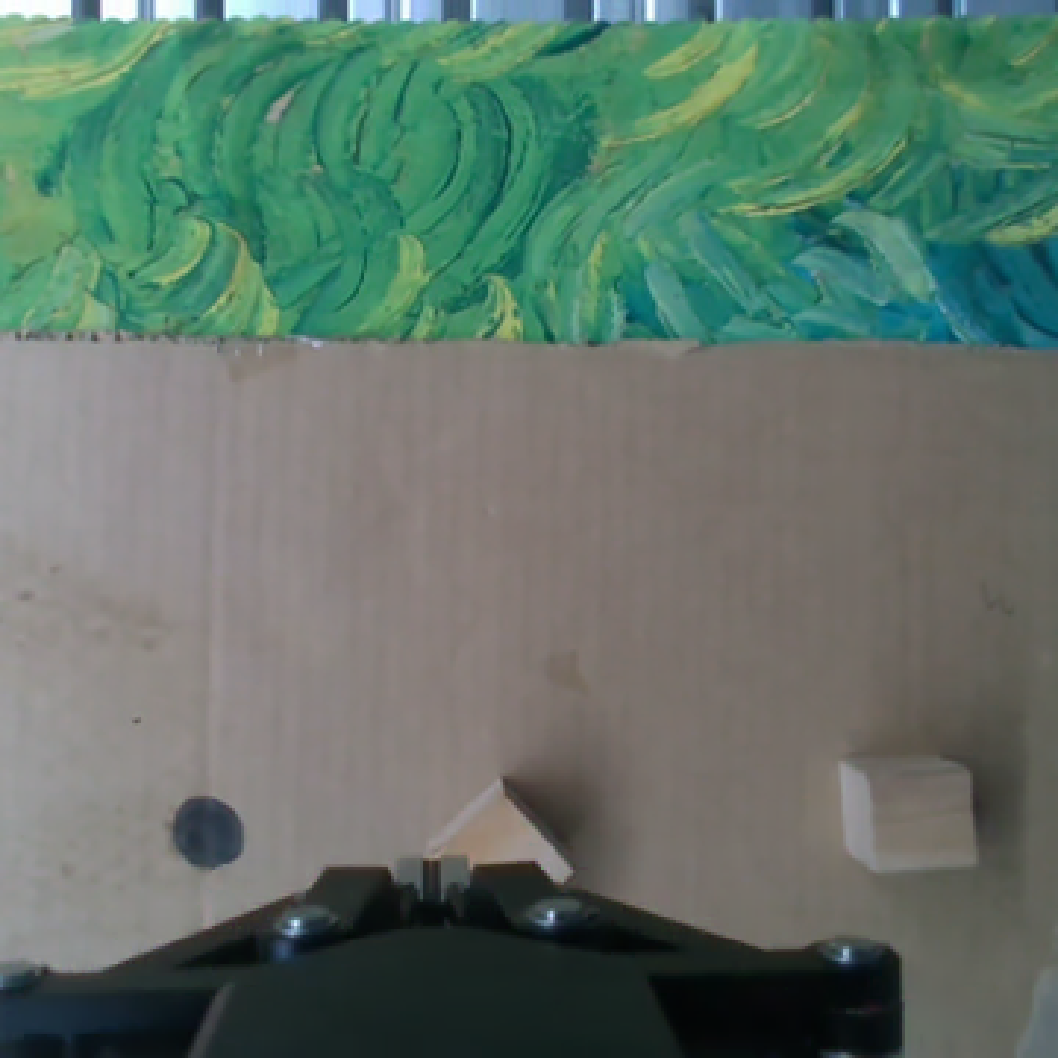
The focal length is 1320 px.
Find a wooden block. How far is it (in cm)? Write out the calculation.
Location: (906, 797)
Edge pixels: (908, 759), (908, 871)
Size in pixels = 871 - 759 = 112 px
Physical size ≈ 3.2 cm
Depth = focal length · physical size / size in pixels = 1320 · 3.2 / 112 = 37.7 cm
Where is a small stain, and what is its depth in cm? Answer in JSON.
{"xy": [207, 827], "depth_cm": 41.4}
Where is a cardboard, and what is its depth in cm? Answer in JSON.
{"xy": [360, 574], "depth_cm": 41.7}
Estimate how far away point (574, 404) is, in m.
0.421
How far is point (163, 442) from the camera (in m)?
0.418
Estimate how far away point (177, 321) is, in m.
0.425
